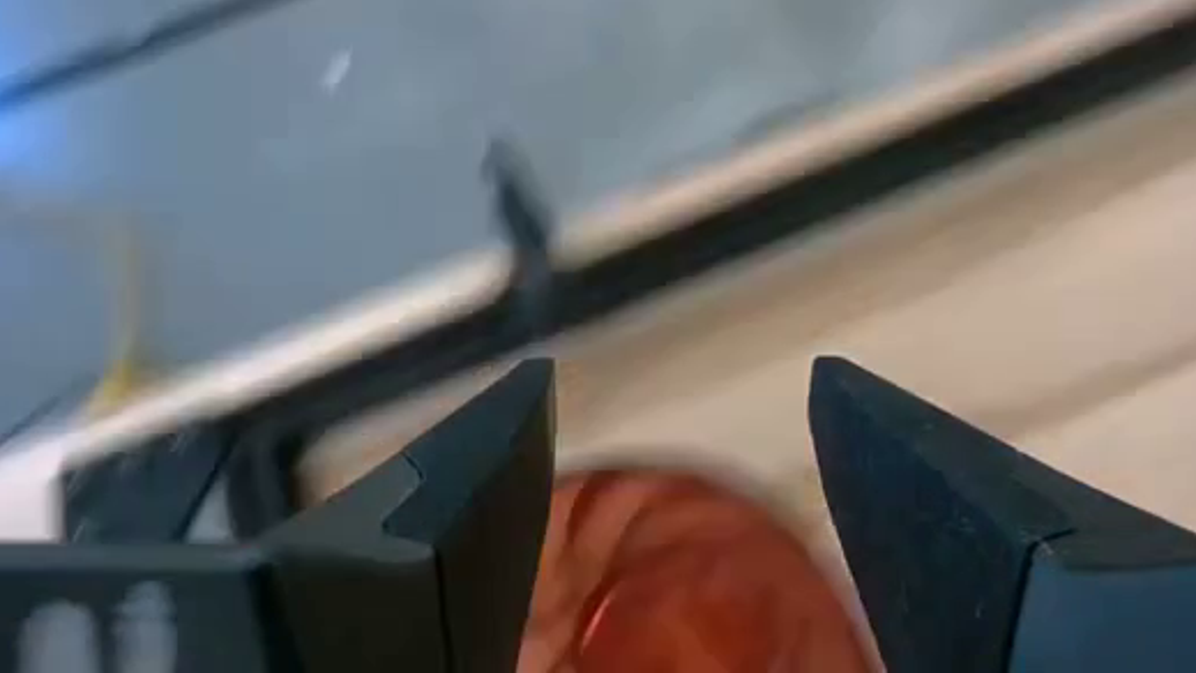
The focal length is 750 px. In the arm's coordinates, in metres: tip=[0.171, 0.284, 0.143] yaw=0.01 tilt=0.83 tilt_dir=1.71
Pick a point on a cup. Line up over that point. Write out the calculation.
Cup: at (662, 586)
Spot straight below the gripper: (724, 530)
Offset right in the image ≈ -0.021 m
Offset up in the image ≈ -0.017 m
Image right, in the arm's axes = (cos(yaw), sin(yaw)) = (cos(0.01), sin(0.01)) = (1.000, 0.010)
Image up, in the arm's axes = (-sin(yaw), cos(yaw)) = (-0.010, 1.000)
Move = offset right · image right + offset up · image up = -0.021 · (1.000, 0.010) + (-0.017) · (-0.010, 1.000) = (-0.021, -0.017) m
New position = tip + move = (0.171, 0.284) + (-0.021, -0.017) = (0.150, 0.267) m
Distance to move = √((-0.021)² + (-0.017)²) = 0.027 m
Lined up before moving (within 0.02 m)? 0.027 ≥ 0.02, so no
